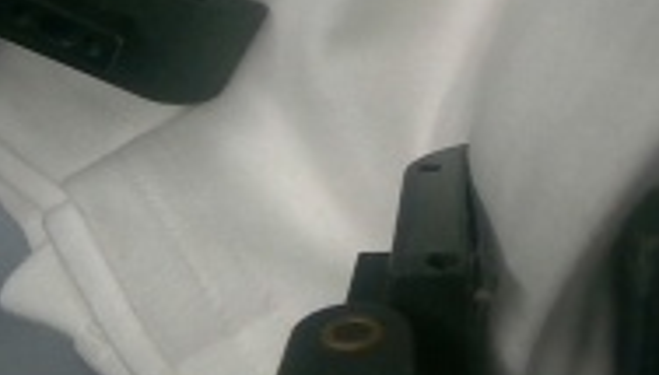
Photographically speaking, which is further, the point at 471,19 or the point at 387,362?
the point at 471,19

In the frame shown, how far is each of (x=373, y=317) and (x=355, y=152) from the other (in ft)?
0.106

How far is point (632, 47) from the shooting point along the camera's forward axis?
7.3 centimetres

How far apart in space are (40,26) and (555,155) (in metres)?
0.066

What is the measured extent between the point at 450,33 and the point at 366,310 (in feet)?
0.128

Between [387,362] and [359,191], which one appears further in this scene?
[359,191]

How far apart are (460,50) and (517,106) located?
0.57 inches

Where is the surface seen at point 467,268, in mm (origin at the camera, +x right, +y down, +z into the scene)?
(14, 8, 74)

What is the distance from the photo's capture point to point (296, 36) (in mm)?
101

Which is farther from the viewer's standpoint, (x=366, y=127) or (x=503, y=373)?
(x=366, y=127)

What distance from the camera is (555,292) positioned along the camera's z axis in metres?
0.074

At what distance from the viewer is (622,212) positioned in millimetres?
73

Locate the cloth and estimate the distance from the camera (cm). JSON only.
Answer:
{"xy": [625, 1], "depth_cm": 7.5}

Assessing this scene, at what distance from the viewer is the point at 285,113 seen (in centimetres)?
10.3

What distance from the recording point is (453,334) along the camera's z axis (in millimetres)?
73

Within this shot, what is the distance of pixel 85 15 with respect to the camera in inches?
3.98

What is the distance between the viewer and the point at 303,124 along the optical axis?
0.335 feet

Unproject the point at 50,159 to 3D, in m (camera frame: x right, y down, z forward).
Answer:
(-0.040, -0.004, 0.121)
